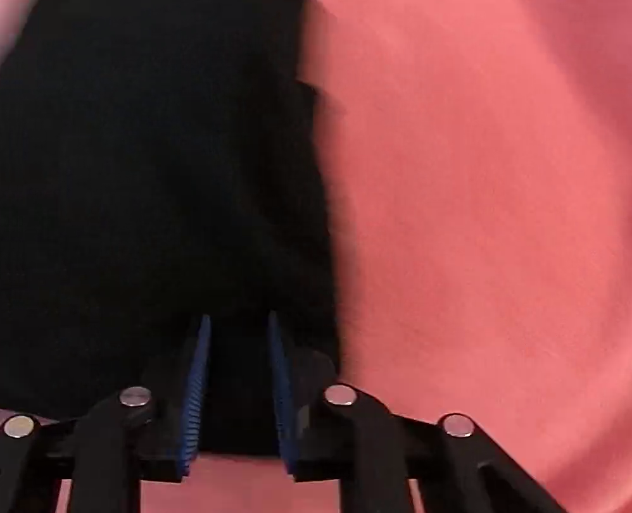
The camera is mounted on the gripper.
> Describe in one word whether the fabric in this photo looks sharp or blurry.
Blurry
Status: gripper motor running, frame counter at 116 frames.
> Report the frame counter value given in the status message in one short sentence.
The frame counter is at 116 frames.
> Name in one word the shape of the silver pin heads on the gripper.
Round
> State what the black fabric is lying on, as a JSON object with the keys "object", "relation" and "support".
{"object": "black fabric", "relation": "on", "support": "pink cloth"}
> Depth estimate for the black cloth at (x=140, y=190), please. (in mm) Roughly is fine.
135 mm
